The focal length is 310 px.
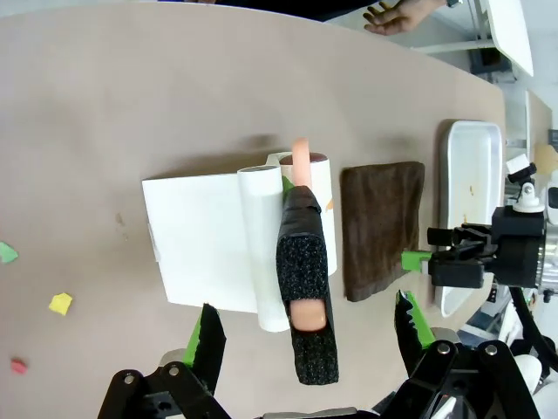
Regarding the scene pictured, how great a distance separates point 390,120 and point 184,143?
0.27 metres

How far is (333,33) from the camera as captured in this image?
0.30 m

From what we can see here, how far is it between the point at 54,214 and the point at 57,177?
26mm

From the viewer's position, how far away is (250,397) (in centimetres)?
32.4

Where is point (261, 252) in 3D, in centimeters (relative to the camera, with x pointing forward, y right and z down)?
(19.0, -1.4, 1.6)

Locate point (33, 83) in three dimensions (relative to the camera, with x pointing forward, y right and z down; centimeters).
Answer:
(15.5, -17.8, -10.1)

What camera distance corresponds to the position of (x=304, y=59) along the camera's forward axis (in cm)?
28.5

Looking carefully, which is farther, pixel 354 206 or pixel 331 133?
pixel 354 206

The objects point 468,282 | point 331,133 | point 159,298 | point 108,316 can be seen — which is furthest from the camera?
point 331,133

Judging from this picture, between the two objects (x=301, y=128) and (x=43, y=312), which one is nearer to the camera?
(x=43, y=312)

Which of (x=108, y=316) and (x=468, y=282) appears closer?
(x=108, y=316)

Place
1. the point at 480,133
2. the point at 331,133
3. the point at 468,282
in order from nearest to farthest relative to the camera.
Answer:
1. the point at 468,282
2. the point at 331,133
3. the point at 480,133

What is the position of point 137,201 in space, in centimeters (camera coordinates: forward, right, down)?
(22.2, -11.3, -1.9)

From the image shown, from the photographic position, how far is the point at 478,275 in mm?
269

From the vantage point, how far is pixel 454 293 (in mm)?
598

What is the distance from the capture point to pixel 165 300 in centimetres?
24.8

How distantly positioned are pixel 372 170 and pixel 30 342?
0.39m

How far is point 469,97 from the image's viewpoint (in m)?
0.52

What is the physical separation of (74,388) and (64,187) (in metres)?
0.17

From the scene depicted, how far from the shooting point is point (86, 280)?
8.11 inches

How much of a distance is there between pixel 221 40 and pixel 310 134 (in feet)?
0.42

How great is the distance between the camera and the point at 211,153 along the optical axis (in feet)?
0.82

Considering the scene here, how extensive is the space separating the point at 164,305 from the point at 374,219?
0.26 metres
